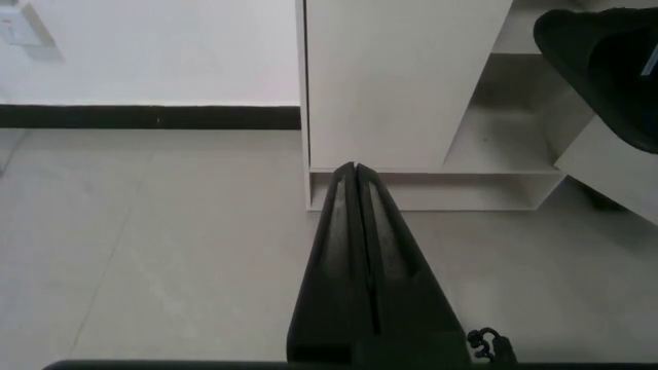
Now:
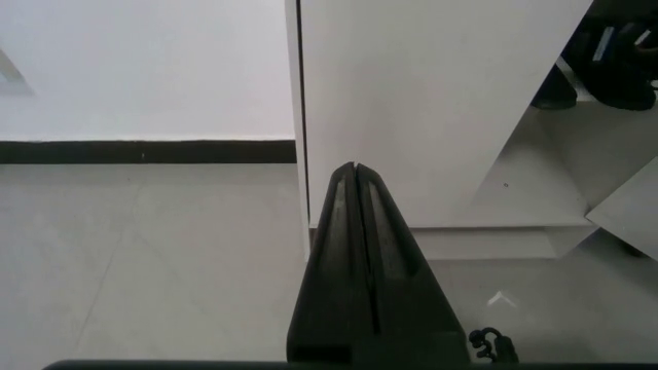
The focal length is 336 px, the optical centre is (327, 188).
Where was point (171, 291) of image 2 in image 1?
[186, 234]
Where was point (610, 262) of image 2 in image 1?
[579, 214]
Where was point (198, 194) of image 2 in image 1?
[209, 155]
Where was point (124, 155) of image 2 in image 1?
[141, 120]
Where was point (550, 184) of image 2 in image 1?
[523, 138]
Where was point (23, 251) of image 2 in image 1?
[51, 201]
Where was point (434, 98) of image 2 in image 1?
[416, 43]
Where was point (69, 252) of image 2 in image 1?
[93, 202]
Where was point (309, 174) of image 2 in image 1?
[312, 115]
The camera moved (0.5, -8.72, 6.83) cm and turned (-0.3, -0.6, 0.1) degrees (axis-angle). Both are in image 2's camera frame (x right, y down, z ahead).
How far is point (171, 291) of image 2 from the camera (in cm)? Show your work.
Match in image 1: (186, 234)
Lens distortion: small
With the camera's turn undone = (186, 234) rotated by (0.3, 0.6, -0.1) degrees = (190, 232)
Shift in y = 232 − 291 = -59 px
Pixels from centre = 232 − 188 = 44 px
Depth = (focal length × move down − pixels from centre × move ahead) ÷ shift = (336 × (-8.72) − 44 × 6.83) ÷ (-59) = (-2929.92 − 300.52) ÷ (-59) = -3230.44 ÷ (-59) = 54.8 cm
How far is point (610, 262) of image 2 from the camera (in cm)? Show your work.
Match in image 1: (579, 214)
Lens distortion: small
With the camera's turn undone = (579, 214) rotated by (0.3, 0.6, -0.1) degrees = (584, 212)
Shift in y = 212 − 262 = -50 px
Pixels from centre = 212 − 188 = 24 px
Depth = (focal length × move down − pixels from centre × move ahead) ÷ shift = (336 × (-8.72) − 24 × 6.83) ÷ (-50) = (-2929.92 − 163.92) ÷ (-50) = -3093.84 ÷ (-50) = 61.9 cm
